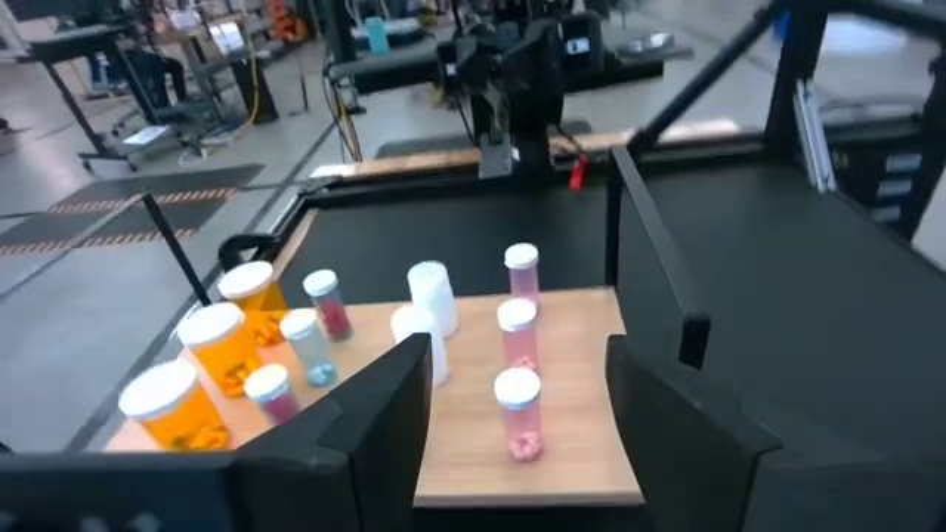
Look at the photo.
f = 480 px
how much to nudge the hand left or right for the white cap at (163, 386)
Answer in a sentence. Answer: The left/right gap between the gripper fingers and the white cap at (163, 386) measures 21.6 centimeters left.
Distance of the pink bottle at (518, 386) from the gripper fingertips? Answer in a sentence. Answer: The pink bottle at (518, 386) sits 17.8 centimeters from the gripper's fingertips.
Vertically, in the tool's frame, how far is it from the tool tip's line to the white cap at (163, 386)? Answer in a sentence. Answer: The up/down move of the end effector in its own frame that lines it up with the white cap at (163, 386) is 12.2 centimeters down.
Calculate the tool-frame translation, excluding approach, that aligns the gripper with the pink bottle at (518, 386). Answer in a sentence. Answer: Aligning the claw with the pink bottle at (518, 386) in gripper coordinates takes 1.3 centimeters right and 10.4 centimeters down.
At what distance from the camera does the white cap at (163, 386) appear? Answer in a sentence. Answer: Relative to the camera, the white cap at (163, 386) sits at a depth of 31.0 centimeters.
